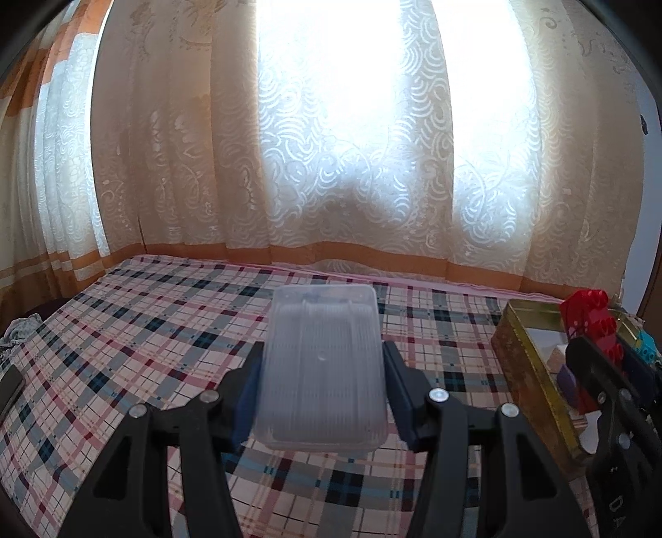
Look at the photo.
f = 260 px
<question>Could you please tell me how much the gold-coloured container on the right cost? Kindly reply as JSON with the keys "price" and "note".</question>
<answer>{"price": null, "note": "The price can't be told from the photo."}</answer>
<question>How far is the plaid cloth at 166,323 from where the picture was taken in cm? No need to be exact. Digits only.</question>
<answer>26</answer>
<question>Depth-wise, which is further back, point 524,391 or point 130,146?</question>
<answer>point 130,146</answer>
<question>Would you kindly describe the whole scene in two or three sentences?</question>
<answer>A black gripper holds a translucent plastic container above a surface covered with a plaid cloth. To the right is a gold-coloured open container with a red item and other small things in it. Patterned beige curtains with orange bands hang in the background, with bright light coming through them.</answer>
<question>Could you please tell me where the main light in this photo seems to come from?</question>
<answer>From behind the curtains.</answer>
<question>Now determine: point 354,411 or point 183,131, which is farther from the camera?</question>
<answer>point 183,131</answer>
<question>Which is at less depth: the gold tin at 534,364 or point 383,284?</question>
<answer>gold tin at 534,364</answer>
